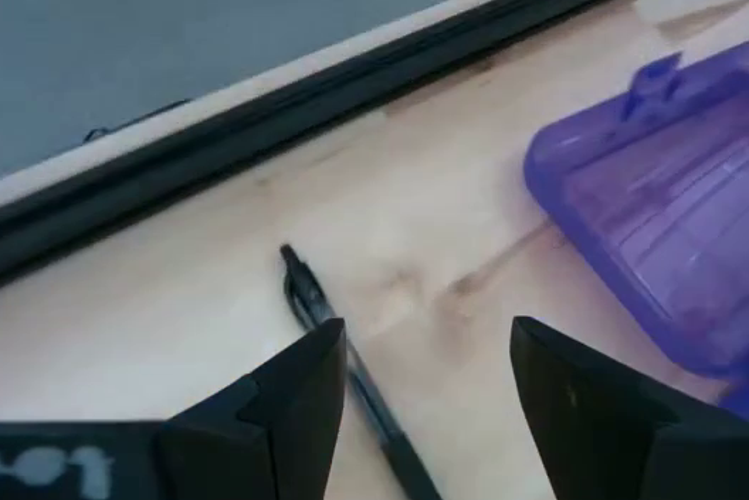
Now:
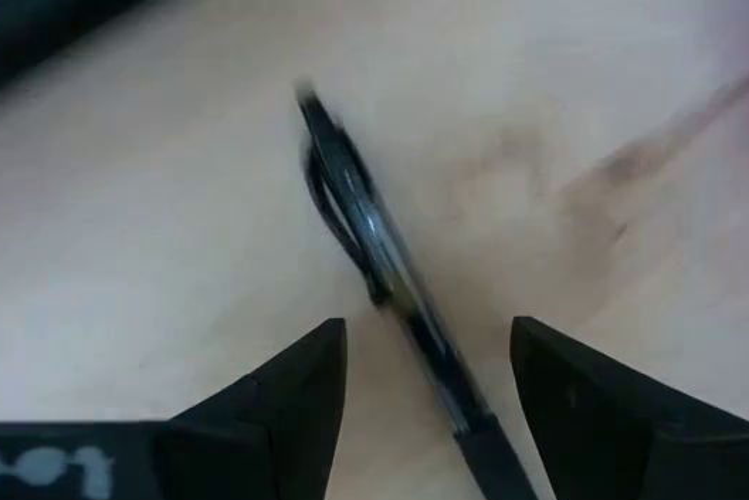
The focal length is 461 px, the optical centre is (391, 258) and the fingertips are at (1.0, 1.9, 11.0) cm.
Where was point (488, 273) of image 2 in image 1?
[393, 347]
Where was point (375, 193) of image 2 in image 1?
[326, 301]
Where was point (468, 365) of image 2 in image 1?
[385, 402]
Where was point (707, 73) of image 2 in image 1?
[499, 237]
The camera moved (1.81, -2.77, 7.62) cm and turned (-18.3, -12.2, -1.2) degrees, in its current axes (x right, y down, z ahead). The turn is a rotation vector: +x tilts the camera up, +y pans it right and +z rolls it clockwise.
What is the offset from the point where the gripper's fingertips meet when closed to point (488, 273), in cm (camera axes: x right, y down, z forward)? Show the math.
Match in image 1: (393, 347)
Lens distortion: small
Without the rotation = (393, 347) rotated by (18.3, 12.2, 1.2) degrees = (493, 199)
Disparity in y = 199 - 273 = -74 px
Pixels from centre = 199 - 258 = -59 px
Depth = (focal length * move down - pixels from centre * move ahead) / disparity = (461 * (-2.77) - (-59) * 7.62) / (-74) = (-1276.97 - (-449.58)) / (-74) = -827.39 / (-74) = 11.2 cm
Right of the camera = (x - centre x) * depth / focal length = (488 - 391) * 11.2 / 461 = 2.4 cm
Down from the camera = (y - centre y) * depth / focal length = (273 - 258) * 11.2 / 461 = 0.4 cm
From the fingertips = (right, down, depth) - fingertips = (2.4, 0.4, 11.2) - (1.0, 1.9, 11.0) = (1.4, -1.5, 0.2) cm
Between the fingers? maybe
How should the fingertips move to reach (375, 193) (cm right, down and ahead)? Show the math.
Match in image 1: (326, 301)
Lens distortion: small
Without the rotation = (326, 301) rotated by (18.3, 12.2, 1.2) degrees = (426, 151)
Disparity in x = 426 - 375 = 51 px
Pixels from centre = 426 - 391 = 35 px
Depth = (focal length * move right - pixels from centre * move ahead) / disparity = (461 * 1.81 - 35 * 7.62) / 51 = (834.41 - 266.7) / 51 = 567.71 / 51 = 11.1 cm
Right of the camera = (x - centre x) * depth / focal length = (375 - 391) * 11.1 / 461 = -0.4 cm
Down from the camera = (y - centre y) * depth / focal length = (193 - 258) * 11.1 / 461 = -1.6 cm
From the fingertips = (right, down, depth) - fingertips = (-0.4, -1.6, 11.1) - (1.0, 1.9, 11.0) = (-1.4, -3.5, 0.1) cm
Between the fingers? no
